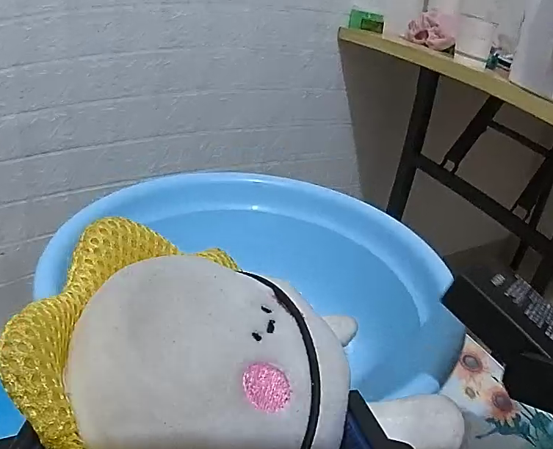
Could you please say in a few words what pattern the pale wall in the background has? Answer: A brick-like pattern
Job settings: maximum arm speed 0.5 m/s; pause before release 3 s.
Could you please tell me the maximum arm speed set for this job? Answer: 0.5 m/s
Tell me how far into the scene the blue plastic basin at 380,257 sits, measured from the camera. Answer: 0.330 metres
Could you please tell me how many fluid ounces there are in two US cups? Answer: 16 US fluid ounces
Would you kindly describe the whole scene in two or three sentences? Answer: A white plush toy with a pink cheek and yellow mesh-like fabric is in the foreground, in front of a round blue basin. Behind them is a pale brick-patterned wall, and a table with dark legs and several small items on top stands at the upper right. A black object and part of a floral-patterned surface can be seen at the lower right.
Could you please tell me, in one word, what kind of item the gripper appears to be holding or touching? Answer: Plush
